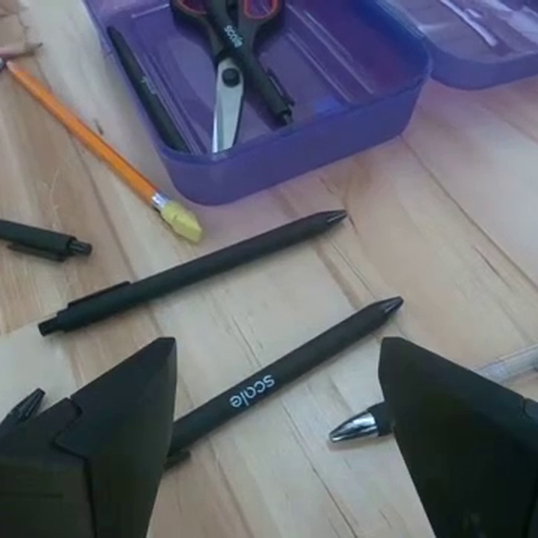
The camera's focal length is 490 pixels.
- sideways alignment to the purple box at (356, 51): right by 5.9 cm
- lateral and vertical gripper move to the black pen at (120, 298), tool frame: left by 6.1 cm, down by 2.8 cm
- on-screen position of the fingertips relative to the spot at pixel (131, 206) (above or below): below
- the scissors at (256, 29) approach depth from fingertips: 23.6 cm
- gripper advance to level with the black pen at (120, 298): 9.6 cm
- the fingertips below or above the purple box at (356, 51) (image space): below
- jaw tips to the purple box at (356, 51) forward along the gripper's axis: 21.3 cm
